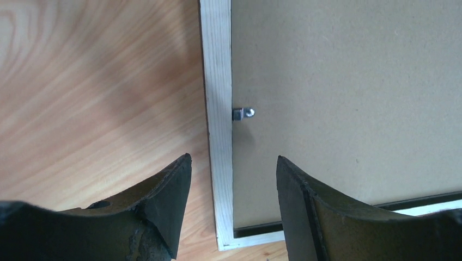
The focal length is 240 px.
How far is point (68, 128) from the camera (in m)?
0.150
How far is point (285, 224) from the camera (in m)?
0.121
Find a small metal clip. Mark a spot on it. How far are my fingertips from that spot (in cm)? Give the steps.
Where the fingertips would meet: pixel (233, 160), depth ≈ 14.9 cm
Small metal clip: pixel (241, 112), depth ≈ 16.7 cm
Ahead = object depth - fingertip depth = 16.7 - 14.9 = 1.8 cm
Right of the fingertips ≈ 0.6 cm
Down from the fingertips ≈ -3.2 cm
Straight-line distance = √(ahead² + right² + down²) = √(1.8² + 0.6² + (-3.2)²) = 3.7 cm
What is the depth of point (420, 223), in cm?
3.9
